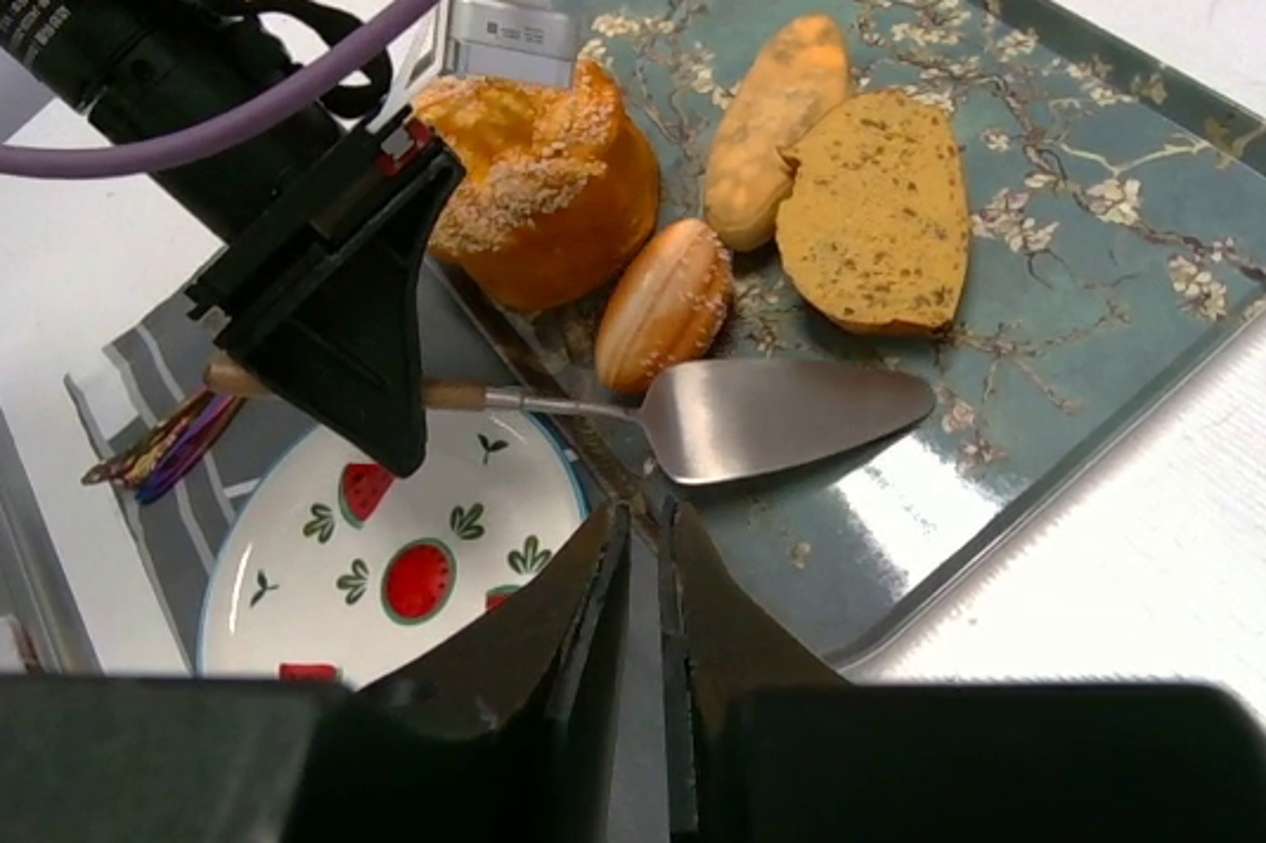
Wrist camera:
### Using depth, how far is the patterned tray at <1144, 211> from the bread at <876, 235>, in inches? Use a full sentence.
distance from the patterned tray at <1144, 211> to the bread at <876, 235> is roughly 4.5 inches

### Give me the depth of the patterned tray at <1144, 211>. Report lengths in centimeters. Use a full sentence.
The distance from the camera to the patterned tray at <1144, 211> is 39.0 centimeters.

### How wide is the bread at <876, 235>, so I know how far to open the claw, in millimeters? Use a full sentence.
Measured across, the bread at <876, 235> comes to 77 millimeters.

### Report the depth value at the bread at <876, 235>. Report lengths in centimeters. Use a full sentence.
The z-distance from the camera to the bread at <876, 235> is 38.6 centimeters.

